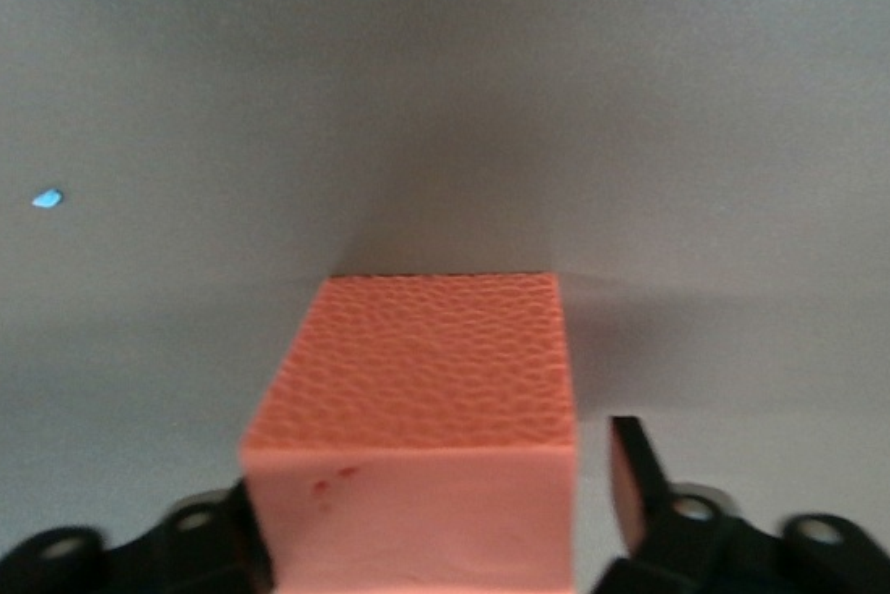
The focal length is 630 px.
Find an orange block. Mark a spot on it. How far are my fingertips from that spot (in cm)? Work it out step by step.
Where the fingertips would meet: at (462, 439), depth ≈ 16.4 cm
Orange block: at (408, 447), depth ≈ 10.3 cm
Forward = object depth - fingertip depth = 10.3 - 16.4 = -6.1 cm
Right of the fingertips ≈ -0.5 cm
Down from the fingertips ≈ -2.1 cm
Distance = √(forward² + right² + down²) = √((-6.1)² + (-0.5)² + (-2.1)²) = 6.5 cm
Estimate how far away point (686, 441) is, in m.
0.19
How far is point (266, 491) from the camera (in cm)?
10.8
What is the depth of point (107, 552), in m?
0.10
